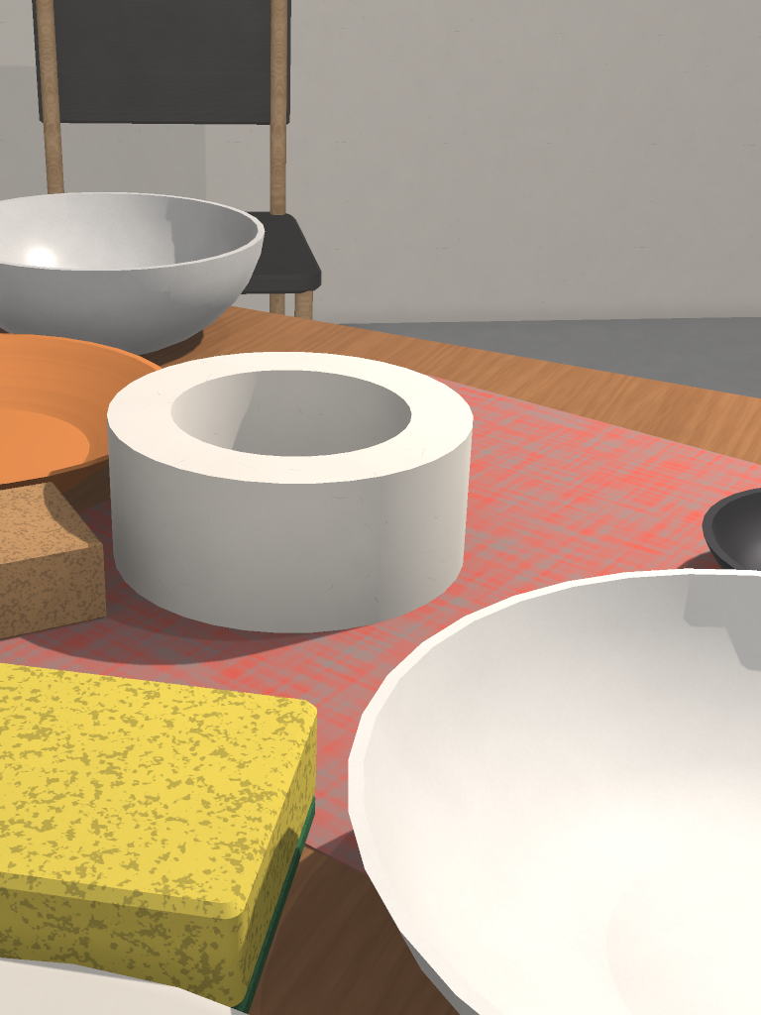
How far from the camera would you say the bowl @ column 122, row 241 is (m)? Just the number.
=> 0.704
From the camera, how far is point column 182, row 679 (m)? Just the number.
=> 0.388
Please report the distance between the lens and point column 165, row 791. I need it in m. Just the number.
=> 0.290
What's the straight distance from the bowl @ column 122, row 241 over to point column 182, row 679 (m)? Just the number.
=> 0.372
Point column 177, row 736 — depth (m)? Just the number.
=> 0.308
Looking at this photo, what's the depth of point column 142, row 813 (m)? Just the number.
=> 0.283
